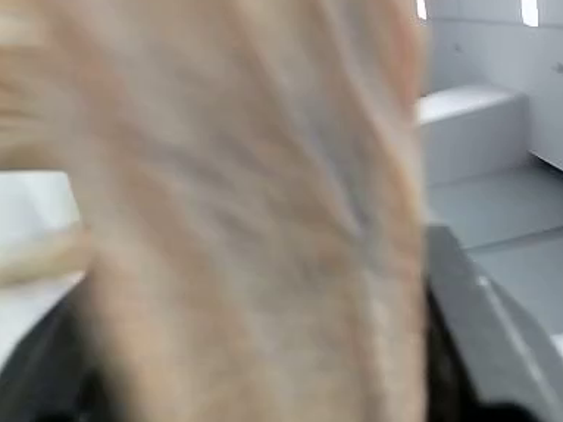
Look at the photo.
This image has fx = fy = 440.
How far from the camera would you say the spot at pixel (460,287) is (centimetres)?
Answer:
I'd say 6.3 centimetres.
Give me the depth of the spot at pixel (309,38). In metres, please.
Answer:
About 0.057 metres from the camera.
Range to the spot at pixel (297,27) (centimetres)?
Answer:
5.7 centimetres from the camera.
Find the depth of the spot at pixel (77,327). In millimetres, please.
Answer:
61 millimetres from the camera.
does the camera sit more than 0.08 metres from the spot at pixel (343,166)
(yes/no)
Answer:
No.
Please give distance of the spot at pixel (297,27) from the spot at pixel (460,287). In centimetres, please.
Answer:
My estimate is 4.1 centimetres.
